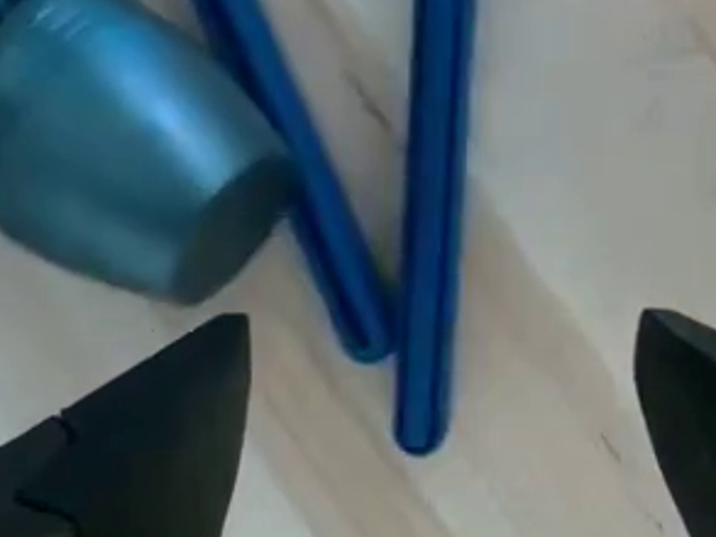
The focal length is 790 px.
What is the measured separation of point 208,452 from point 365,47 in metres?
0.085

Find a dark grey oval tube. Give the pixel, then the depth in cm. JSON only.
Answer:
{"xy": [35, 91], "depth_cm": 12.1}

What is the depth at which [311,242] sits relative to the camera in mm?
147

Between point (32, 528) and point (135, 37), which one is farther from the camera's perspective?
point (135, 37)

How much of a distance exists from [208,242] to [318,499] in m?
0.068

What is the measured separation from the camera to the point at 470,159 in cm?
14.4

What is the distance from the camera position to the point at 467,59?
0.427ft

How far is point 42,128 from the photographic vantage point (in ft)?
0.397

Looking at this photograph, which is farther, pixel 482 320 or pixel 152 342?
pixel 152 342

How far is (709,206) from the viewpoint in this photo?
5.27 inches

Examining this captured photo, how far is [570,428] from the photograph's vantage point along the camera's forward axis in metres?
0.149

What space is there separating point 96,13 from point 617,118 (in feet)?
0.288

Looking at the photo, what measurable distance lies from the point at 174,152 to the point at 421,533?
91 mm

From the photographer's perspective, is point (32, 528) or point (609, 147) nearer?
point (32, 528)

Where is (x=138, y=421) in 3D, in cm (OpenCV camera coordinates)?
(-2.0, 1.4, 7.5)

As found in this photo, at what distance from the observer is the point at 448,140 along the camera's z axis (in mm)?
134

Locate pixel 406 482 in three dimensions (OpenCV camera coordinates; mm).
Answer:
(10, 42, 160)

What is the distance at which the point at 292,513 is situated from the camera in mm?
169
